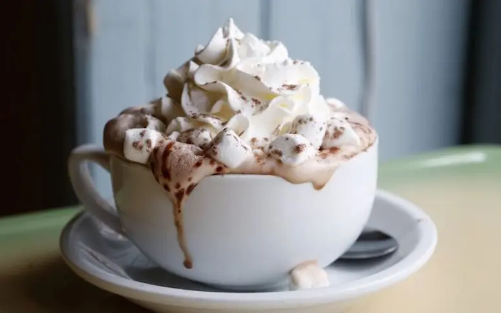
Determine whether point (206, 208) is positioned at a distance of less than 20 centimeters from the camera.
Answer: no
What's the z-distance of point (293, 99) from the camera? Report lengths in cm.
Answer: 39.0 centimeters
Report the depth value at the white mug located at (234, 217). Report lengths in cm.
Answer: 35.7 centimeters
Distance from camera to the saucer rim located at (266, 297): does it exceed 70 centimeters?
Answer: no
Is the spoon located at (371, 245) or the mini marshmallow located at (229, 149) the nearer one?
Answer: the mini marshmallow
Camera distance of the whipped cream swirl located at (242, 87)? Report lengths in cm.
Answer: 39.4 centimeters
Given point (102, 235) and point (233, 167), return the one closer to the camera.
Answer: point (233, 167)
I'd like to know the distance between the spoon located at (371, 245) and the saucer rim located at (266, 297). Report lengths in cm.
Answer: 9.8 centimeters
